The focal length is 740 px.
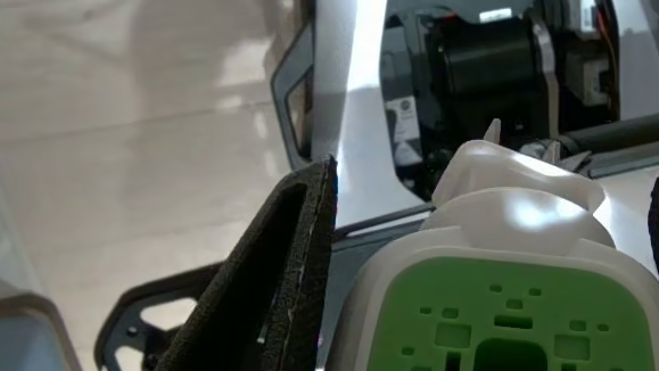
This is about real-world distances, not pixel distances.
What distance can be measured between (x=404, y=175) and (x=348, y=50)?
183 millimetres

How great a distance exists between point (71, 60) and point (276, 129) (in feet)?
0.990

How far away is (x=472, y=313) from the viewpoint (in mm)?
89

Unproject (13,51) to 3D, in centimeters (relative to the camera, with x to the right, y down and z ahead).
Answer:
(-43.6, -18.6, 110.8)

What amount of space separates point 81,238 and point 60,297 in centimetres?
11.5

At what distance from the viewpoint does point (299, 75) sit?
1.017 metres

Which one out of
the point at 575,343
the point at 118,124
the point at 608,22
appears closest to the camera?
the point at 575,343

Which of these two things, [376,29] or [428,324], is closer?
[428,324]

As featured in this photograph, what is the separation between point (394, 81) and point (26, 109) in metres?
0.549

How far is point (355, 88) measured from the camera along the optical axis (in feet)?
3.206

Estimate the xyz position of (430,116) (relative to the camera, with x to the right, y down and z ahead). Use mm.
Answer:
(138, -92, 981)

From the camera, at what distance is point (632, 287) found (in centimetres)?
8.9

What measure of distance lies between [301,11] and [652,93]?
1.574ft

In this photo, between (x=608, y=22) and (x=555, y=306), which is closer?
(x=555, y=306)

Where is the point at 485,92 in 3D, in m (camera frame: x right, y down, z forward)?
(0.207, -0.122, 0.956)

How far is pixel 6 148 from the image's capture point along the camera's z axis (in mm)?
1165

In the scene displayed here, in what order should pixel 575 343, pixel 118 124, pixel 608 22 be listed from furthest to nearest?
pixel 118 124 → pixel 608 22 → pixel 575 343

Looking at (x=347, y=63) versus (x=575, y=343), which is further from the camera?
(x=347, y=63)

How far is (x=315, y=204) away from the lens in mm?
108

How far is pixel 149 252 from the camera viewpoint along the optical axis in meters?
1.238

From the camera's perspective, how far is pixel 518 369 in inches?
3.43

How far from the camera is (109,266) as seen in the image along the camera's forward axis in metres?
1.246

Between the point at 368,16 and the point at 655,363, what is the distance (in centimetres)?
89.1
